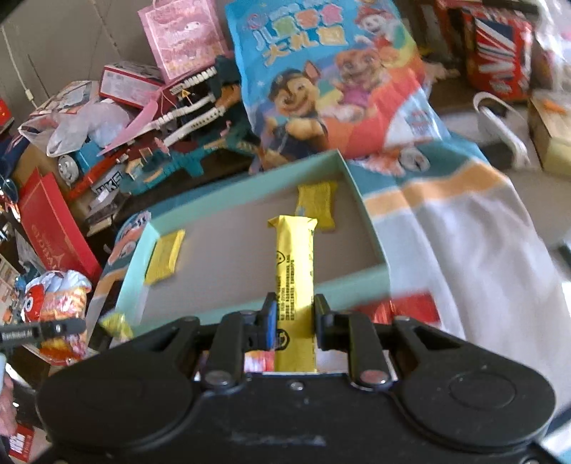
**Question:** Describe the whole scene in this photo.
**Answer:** A black gripper holds a long yellow packet upright in front of a shallow pale green box containing a few small yellow packets. Behind the box are a colorful cartoon puppy bag and a pile of assorted items, including a pink bag. Another gripper holding an orange and red packet is partly visible at the left edge.

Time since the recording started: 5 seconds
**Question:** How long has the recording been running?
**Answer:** 5 seconds

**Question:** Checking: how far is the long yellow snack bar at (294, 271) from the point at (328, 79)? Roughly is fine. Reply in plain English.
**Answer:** Around 18 in, point to point.

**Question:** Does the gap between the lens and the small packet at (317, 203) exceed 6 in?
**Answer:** yes

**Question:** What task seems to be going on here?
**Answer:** Grippers seem to be picking up snack packets and sorting them into or out of a shallow box.

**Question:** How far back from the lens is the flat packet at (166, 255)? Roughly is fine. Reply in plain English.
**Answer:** Estimated at 17 in.

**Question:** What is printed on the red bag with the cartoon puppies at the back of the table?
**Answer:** The cartoon puppy bag is mostly blue, not red.

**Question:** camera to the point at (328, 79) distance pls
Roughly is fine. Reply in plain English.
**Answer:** It's about 17 in away.

